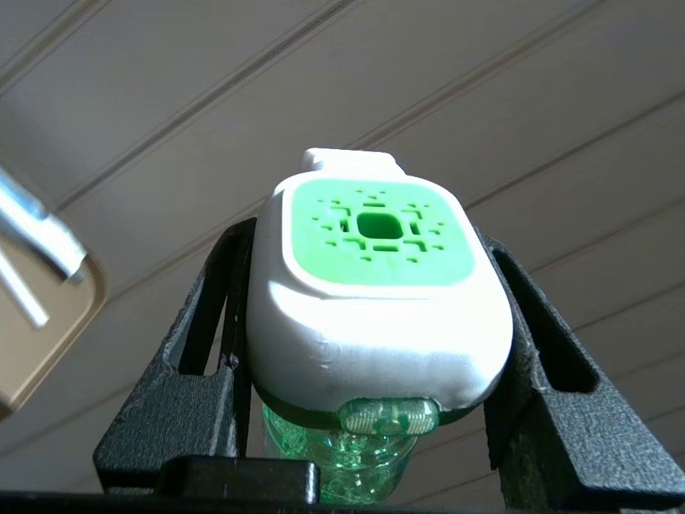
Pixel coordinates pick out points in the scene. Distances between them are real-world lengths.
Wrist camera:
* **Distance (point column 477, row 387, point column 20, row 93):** 497 mm
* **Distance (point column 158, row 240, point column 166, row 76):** 175 mm
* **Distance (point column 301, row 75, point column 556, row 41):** 231 mm
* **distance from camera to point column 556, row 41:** 417 mm
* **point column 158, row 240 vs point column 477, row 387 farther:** point column 158, row 240
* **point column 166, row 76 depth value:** 413 mm
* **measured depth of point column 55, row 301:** 429 mm
